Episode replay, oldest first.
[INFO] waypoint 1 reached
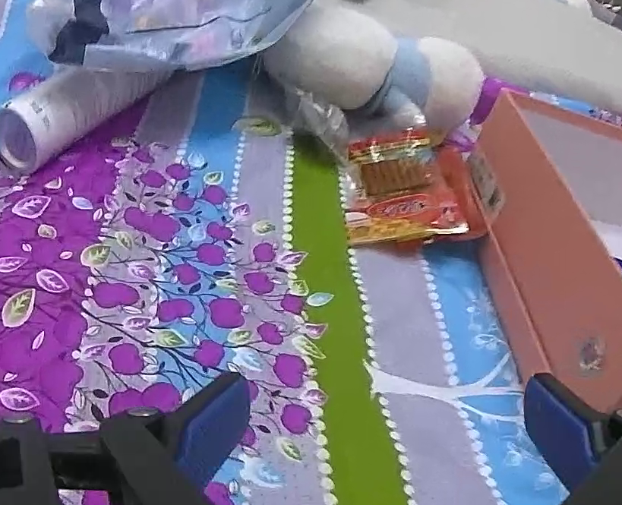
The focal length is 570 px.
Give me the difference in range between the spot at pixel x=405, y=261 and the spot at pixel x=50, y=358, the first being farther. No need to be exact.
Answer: approx. 149 mm
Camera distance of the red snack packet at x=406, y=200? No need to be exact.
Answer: approx. 469 mm
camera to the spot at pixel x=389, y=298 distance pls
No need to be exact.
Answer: approx. 405 mm
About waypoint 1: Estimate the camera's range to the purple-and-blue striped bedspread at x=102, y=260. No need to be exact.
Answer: approx. 351 mm
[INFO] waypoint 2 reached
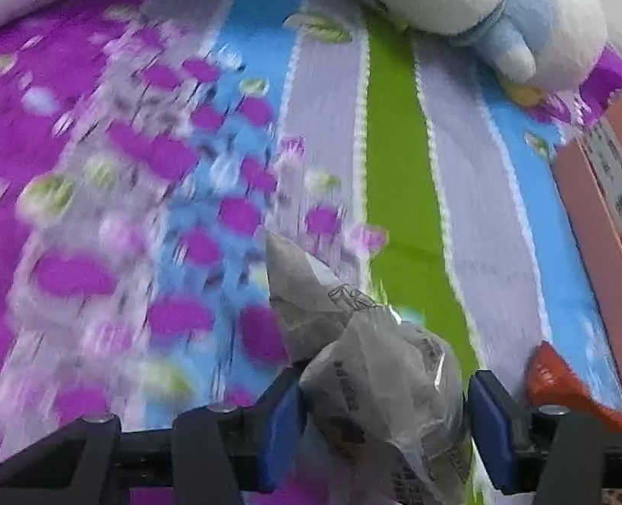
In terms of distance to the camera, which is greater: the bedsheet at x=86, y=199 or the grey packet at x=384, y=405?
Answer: the bedsheet
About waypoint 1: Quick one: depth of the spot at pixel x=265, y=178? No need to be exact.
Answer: approx. 473 mm
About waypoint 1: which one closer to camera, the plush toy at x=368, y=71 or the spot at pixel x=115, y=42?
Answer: the spot at pixel x=115, y=42
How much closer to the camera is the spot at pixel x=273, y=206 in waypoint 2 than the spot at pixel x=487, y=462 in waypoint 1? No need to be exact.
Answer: 71 mm
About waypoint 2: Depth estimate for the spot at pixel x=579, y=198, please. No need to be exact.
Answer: approx. 351 mm
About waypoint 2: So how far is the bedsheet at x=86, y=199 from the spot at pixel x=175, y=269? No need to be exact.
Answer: approx. 42 mm
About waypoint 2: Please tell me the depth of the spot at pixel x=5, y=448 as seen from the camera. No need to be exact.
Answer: approx. 136 mm
